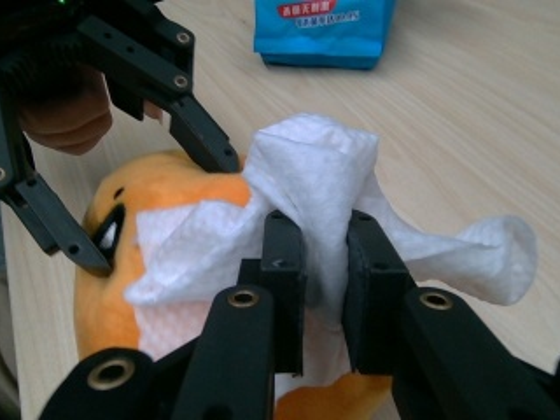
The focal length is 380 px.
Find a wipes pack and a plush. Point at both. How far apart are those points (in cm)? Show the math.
Wipes pack: pixel (312, 32), depth: about 31.7 cm
Plush: pixel (160, 181), depth: about 13.6 cm
Gap in the image plane: about 15.5 cm
Depth gap = 31.7 - 13.6 = 18.1 cm
Distance = sqrt(gap in the image plane^2 + depth gap^2) = sqrt(15.5^2 + 18.1^2) = 23.8 cm
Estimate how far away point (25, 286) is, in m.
0.222
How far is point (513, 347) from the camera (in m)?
0.181
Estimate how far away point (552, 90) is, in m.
0.300
